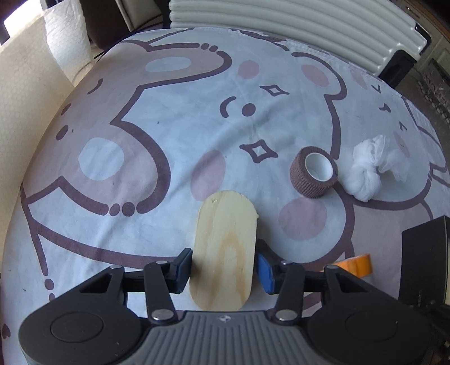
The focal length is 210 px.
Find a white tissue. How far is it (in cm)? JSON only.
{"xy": [361, 181], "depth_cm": 17.4}
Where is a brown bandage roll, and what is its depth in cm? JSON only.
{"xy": [313, 171], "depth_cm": 17.8}
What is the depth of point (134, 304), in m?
0.148
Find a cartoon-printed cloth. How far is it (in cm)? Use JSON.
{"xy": [182, 116], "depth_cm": 21.0}
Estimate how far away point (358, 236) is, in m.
0.182
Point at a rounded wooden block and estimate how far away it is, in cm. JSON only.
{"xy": [225, 235], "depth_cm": 14.5}
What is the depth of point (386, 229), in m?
0.187
